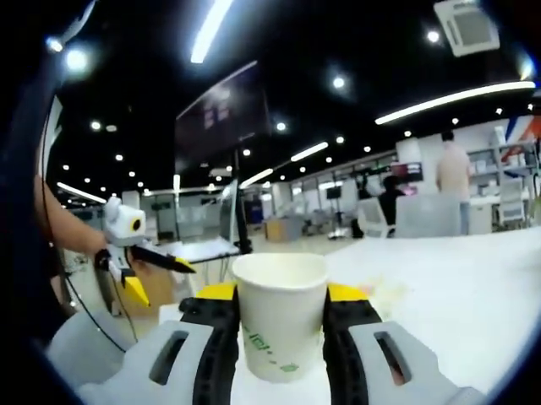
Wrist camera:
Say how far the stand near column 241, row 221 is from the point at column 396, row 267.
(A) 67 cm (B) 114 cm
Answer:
A
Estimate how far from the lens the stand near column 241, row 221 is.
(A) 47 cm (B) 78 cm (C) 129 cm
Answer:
B
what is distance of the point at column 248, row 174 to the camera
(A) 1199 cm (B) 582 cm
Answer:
B
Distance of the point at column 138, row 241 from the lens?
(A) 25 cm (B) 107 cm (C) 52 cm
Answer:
A
